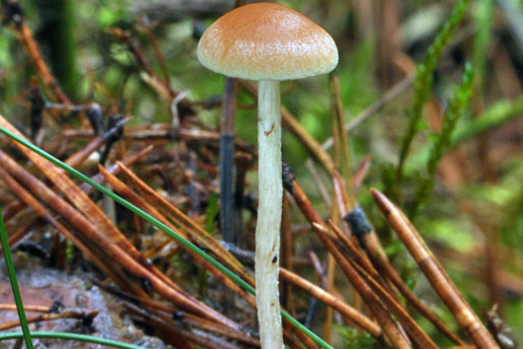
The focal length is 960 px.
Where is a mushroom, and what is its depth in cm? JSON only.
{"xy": [270, 63], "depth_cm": 10.2}
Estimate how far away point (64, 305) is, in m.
0.135
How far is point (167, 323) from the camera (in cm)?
13.5
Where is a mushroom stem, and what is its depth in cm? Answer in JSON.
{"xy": [269, 306], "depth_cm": 11.3}
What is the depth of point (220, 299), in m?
0.148
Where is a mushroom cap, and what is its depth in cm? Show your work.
Position in the image: (267, 45)
Edge pixels: (200, 41), (337, 48)
Apparent size = sqrt((337 - 200)**2 + (48 - 41)**2) = 137 px
Real size ~ 1.5 cm
Distance from the camera = focal length * real size / apparent size = 960 * 1.5 / 137 = 10.5 cm
